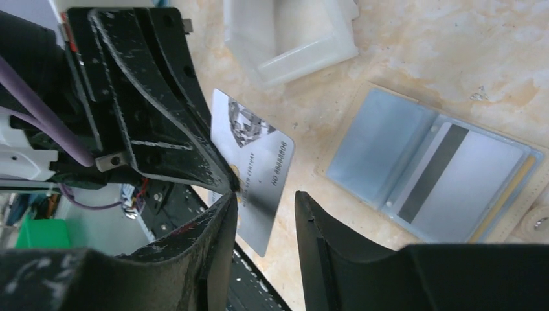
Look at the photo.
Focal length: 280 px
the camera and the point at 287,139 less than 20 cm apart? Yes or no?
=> yes
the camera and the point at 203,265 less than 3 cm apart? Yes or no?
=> no
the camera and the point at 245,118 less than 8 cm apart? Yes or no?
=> no
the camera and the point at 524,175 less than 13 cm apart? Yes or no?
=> no
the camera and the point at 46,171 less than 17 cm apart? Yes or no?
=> no
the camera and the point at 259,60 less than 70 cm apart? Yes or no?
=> yes
